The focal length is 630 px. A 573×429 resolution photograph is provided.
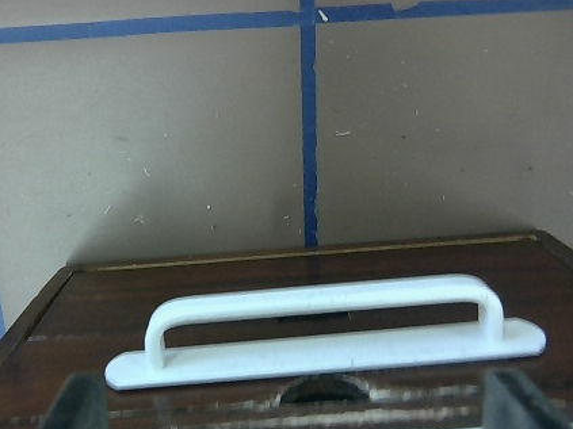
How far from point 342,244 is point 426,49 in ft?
0.470

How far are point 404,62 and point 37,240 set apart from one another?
28.4 centimetres

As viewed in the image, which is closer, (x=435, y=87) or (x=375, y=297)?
(x=375, y=297)

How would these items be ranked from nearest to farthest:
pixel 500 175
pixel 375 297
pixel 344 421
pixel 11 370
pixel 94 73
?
pixel 344 421 < pixel 375 297 < pixel 11 370 < pixel 94 73 < pixel 500 175

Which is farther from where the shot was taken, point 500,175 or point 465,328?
point 500,175

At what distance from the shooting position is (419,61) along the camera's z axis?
1.388 ft

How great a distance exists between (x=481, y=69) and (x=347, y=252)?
150 millimetres

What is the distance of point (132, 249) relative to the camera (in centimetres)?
45.3

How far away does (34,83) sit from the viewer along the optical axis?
0.417 metres

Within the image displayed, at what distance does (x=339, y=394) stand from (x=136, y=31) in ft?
0.878

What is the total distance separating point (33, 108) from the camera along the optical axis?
1.384 feet

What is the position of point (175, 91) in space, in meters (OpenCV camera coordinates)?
(-0.074, -0.083, 0.422)

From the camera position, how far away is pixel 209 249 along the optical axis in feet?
1.496

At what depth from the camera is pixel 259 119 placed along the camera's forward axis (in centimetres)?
43.0

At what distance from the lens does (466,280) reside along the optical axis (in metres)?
0.293

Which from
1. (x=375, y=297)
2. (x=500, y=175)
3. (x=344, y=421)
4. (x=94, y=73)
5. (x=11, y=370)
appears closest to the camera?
(x=344, y=421)

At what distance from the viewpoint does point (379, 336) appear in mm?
309

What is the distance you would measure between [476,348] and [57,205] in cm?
29.8

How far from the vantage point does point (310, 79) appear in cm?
42.4

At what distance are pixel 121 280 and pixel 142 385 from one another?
146mm

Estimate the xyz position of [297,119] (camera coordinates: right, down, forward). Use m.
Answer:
(0.007, -0.064, 0.431)

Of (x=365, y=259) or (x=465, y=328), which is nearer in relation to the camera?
(x=465, y=328)

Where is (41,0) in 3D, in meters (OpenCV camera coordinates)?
(-0.158, -0.138, 0.402)
